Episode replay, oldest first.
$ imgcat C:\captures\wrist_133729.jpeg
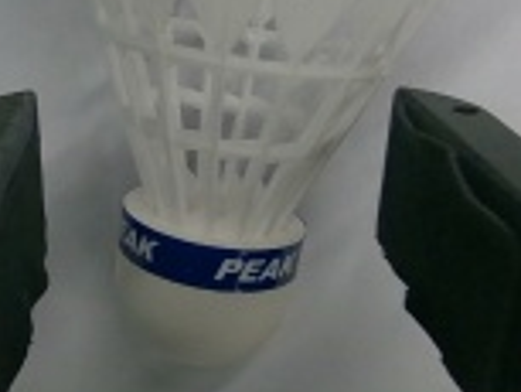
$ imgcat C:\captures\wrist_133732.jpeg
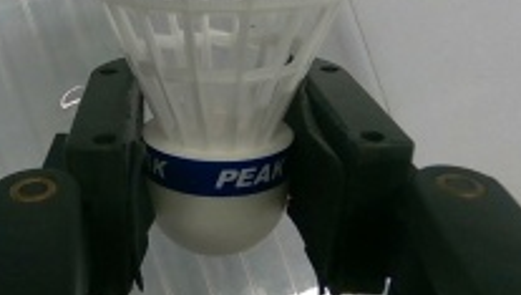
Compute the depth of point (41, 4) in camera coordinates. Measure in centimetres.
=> Looks like 13.2 centimetres.
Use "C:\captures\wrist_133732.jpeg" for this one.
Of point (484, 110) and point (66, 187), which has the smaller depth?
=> Point (66, 187), by the look of it.
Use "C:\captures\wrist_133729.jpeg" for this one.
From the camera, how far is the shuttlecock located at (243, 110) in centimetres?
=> It's roughly 7.7 centimetres from the lens.
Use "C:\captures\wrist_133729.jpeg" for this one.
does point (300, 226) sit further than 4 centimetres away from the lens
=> yes
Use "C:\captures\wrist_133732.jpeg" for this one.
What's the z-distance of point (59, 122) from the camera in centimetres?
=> I'd estimate 13.2 centimetres.
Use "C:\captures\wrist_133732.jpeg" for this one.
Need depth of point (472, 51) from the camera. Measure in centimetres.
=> 16.5 centimetres.
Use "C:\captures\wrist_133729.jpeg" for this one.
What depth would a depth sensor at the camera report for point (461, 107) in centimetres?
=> It's 9.9 centimetres away.
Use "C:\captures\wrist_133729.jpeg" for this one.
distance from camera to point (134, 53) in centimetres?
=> The depth is 7.6 centimetres.
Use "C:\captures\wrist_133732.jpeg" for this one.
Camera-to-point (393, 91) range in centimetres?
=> About 15.8 centimetres from the camera.
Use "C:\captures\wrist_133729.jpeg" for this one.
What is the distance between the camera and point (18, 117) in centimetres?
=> The camera is 9.1 centimetres from point (18, 117).
